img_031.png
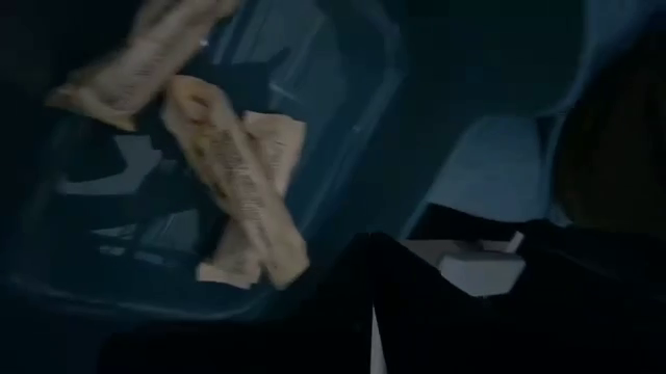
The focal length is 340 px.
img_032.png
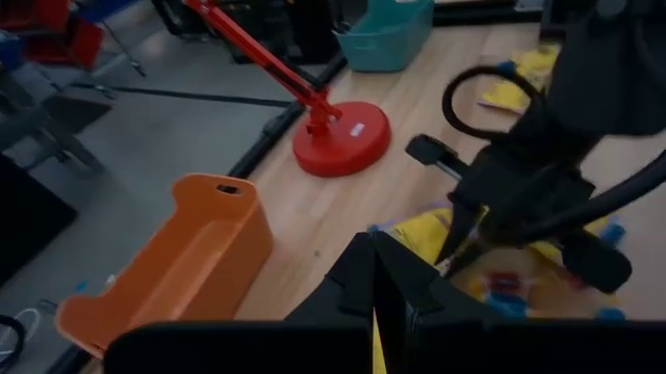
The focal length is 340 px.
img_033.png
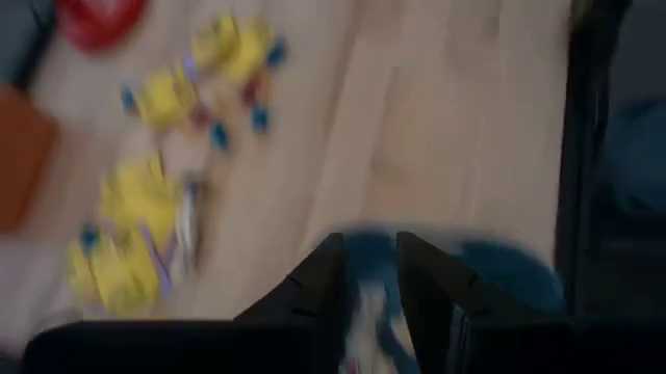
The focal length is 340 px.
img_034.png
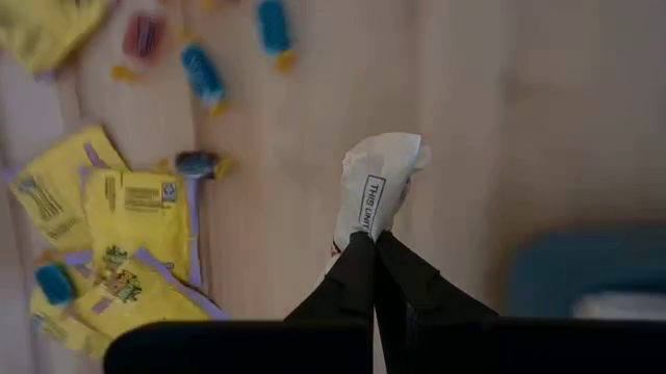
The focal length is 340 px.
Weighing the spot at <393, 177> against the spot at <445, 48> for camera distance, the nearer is the spot at <393, 177>.
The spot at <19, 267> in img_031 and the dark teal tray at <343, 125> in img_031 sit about 0.142m from each other.
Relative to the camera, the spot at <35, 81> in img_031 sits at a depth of 0.107m.
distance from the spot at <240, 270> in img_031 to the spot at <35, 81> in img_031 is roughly 0.103m
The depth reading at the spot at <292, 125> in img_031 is 0.139m.
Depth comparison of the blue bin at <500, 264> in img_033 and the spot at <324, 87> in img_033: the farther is the spot at <324, 87> in img_033.
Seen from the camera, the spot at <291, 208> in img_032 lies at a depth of 0.446m.
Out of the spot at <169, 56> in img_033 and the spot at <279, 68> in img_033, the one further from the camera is the spot at <169, 56> in img_033.
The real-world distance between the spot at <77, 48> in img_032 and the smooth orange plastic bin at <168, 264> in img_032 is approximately 3.452m.
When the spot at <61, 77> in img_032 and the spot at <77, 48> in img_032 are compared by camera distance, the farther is the spot at <61, 77> in img_032.
